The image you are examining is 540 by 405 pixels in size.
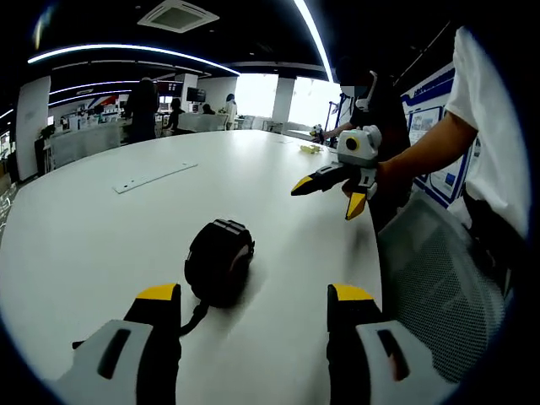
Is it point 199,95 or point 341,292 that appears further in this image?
point 199,95

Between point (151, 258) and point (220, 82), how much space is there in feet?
23.639

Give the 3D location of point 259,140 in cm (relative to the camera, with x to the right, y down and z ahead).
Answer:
(-2.6, -47.6, 124.7)

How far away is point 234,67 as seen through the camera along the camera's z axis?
4.878 m

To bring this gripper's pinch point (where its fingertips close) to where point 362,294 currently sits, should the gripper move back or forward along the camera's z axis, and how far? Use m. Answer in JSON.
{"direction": "back", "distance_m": 0.031}

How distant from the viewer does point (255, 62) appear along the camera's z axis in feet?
14.145

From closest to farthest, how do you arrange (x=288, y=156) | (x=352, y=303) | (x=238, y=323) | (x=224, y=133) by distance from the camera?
(x=352, y=303)
(x=238, y=323)
(x=288, y=156)
(x=224, y=133)

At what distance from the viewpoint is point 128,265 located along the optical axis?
0.183 meters

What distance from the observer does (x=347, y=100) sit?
180.2cm

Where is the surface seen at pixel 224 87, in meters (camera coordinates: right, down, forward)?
(-1.432, -4.421, 5.480)

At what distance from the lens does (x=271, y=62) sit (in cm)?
420.1

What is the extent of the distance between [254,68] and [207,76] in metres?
1.982

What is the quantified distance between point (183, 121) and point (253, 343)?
2099 mm

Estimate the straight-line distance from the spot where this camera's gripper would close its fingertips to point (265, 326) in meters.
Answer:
0.086

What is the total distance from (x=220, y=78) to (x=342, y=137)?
7.151 m

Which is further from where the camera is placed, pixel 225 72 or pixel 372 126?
pixel 225 72

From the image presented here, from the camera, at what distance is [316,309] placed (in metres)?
0.185

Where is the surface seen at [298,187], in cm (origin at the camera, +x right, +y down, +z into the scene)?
(6.1, -3.0, 30.2)

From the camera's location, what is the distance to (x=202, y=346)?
0.412ft

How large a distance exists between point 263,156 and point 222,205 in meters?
0.510

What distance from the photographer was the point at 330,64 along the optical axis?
3198 millimetres

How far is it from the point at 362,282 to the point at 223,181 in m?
0.406

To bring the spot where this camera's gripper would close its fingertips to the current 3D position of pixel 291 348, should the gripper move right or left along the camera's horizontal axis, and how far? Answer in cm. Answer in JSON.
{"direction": "right", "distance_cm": 2.6}

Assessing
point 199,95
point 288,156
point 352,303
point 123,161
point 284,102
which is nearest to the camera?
point 352,303

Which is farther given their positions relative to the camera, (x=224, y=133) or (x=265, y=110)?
(x=265, y=110)

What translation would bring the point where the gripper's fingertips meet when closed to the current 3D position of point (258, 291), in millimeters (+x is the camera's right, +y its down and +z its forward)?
(-9, 49, 86)

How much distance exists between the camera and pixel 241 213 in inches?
13.81
